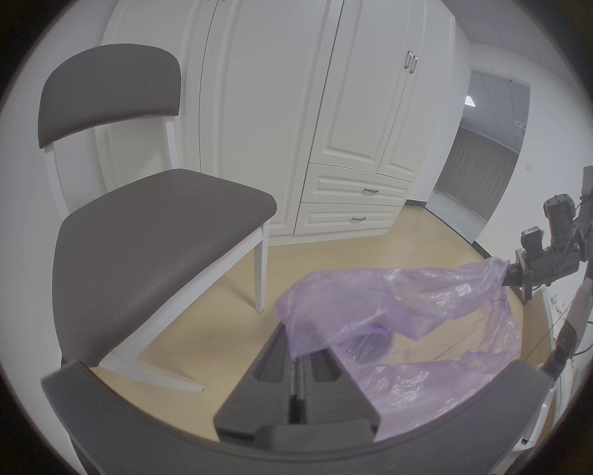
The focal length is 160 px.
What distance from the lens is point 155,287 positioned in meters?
0.117

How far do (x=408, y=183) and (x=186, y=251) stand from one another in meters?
1.160

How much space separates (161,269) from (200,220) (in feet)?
0.316

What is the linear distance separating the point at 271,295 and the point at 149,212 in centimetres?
51.4

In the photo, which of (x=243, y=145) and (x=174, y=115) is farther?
(x=243, y=145)

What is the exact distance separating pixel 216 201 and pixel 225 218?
2.40 inches

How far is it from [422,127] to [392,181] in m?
0.372

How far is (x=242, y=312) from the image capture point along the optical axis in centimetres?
53.2

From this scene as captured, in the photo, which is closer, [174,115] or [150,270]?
[150,270]

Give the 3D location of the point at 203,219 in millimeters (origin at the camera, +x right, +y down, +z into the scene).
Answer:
(-133, -27, 210)

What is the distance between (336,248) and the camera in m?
0.921

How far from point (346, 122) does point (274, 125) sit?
0.943 ft

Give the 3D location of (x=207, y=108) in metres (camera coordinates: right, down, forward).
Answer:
(-0.268, -0.393, 0.365)

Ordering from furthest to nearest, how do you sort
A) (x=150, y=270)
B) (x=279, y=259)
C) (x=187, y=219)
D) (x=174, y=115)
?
(x=279, y=259) > (x=174, y=115) > (x=187, y=219) > (x=150, y=270)

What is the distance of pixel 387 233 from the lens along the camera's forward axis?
1175 mm

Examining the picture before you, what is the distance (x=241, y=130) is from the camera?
1.461 feet

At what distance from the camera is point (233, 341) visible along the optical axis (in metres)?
0.446

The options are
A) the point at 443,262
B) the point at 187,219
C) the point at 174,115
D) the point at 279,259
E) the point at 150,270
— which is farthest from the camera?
the point at 443,262

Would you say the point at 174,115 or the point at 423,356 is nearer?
the point at 174,115

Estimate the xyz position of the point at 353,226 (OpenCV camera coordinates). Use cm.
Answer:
(35.0, -7.0, 94.5)

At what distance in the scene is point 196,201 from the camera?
0.247 metres

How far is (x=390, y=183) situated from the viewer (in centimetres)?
81.9

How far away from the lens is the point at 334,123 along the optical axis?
52.4cm
